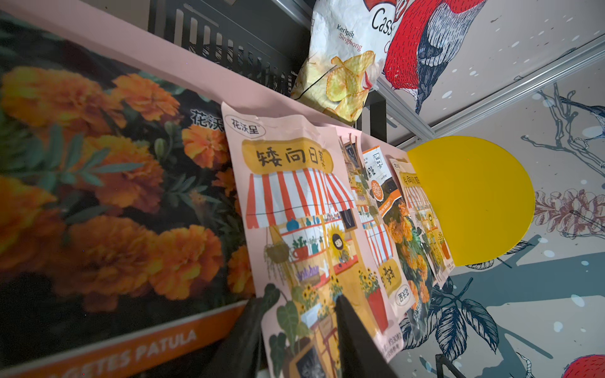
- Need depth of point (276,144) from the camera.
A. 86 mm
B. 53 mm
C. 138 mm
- C.
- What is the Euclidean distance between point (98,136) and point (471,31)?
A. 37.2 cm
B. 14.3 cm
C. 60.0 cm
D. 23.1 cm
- C.
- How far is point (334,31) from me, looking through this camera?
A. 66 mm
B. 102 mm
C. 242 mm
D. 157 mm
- C.
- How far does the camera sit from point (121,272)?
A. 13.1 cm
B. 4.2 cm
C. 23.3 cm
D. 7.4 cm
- D.
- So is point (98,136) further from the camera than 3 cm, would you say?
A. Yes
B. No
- A.
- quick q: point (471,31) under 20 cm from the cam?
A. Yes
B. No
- B.
